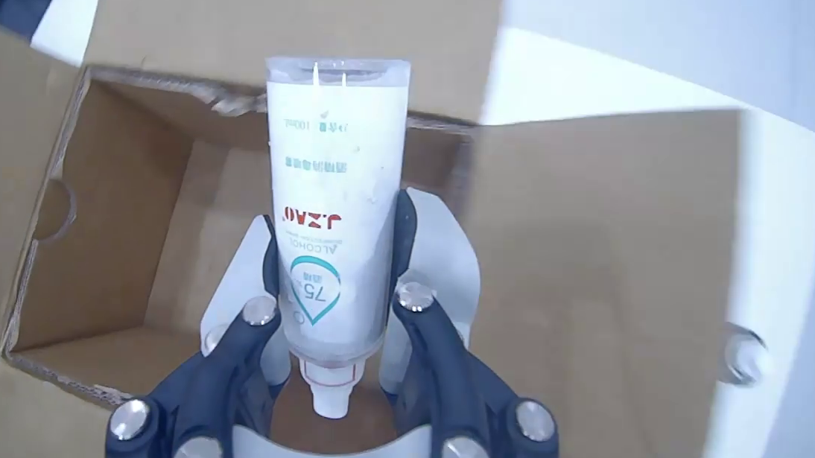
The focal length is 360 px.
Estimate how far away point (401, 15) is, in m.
0.238
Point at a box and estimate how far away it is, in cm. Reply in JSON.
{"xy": [129, 228], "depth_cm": 35.2}
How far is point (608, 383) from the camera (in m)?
0.151
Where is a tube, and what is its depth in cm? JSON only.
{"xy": [330, 145], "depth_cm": 9.0}
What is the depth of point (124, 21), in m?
0.269
